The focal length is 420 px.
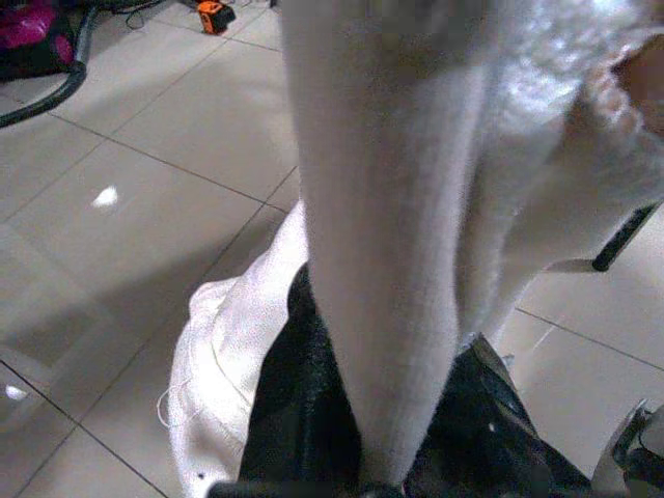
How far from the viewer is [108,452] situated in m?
0.808

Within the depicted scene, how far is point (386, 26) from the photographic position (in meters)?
0.049

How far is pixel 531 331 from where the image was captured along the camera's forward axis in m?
0.826

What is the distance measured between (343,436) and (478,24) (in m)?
0.054

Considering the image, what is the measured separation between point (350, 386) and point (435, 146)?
0.034m

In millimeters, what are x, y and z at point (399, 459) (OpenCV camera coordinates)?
(8, 29, 58)

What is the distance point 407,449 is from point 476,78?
0.049 m

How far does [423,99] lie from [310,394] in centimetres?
4.1

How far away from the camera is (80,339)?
36.12 inches

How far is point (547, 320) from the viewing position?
83.4 centimetres

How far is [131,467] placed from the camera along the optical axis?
79.1 centimetres

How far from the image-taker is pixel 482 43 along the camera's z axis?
0.050 m

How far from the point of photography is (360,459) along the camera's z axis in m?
0.060

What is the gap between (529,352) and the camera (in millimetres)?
808

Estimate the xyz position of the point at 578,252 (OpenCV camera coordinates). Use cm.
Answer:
(4.0, 0.0, 7.2)

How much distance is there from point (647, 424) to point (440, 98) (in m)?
0.479

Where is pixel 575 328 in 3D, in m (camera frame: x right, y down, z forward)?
(0.455, 0.151, 0.823)
